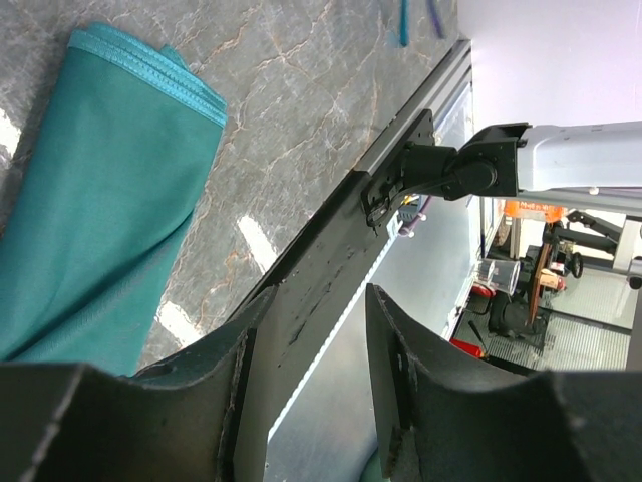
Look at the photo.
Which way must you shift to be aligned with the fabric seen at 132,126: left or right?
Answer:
left
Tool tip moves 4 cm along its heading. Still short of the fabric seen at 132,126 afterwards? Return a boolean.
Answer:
true
